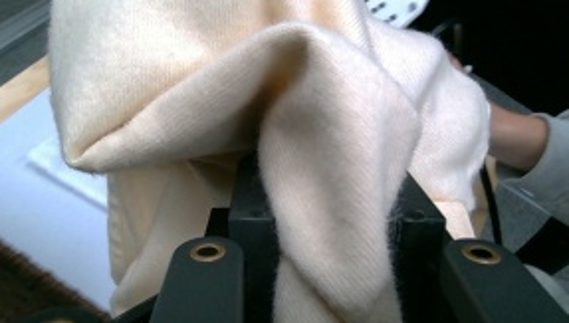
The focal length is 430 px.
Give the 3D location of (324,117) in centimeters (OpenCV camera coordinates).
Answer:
(0.7, -0.8, 8.0)

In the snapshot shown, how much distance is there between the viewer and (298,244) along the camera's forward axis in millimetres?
80

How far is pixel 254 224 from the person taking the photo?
0.082 m

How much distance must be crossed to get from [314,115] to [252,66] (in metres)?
0.015

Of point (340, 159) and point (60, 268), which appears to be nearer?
point (340, 159)

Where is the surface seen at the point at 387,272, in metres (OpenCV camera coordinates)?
(0.019, 0.020, 0.077)

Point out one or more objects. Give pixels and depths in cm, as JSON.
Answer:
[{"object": "cloth", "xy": [290, 121], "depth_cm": 8.7}]

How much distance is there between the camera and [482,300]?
2.47 inches

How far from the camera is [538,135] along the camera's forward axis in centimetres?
42.5

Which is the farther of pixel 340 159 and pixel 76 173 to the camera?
pixel 76 173

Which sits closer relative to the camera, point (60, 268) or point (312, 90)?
point (312, 90)

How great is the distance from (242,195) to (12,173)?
17.39 inches

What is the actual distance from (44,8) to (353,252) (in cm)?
153.4

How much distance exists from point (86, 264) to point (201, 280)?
395mm

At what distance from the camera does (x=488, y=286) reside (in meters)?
0.066

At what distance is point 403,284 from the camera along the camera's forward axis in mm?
84

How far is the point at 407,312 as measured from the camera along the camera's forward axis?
0.084 metres

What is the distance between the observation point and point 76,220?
0.429 metres
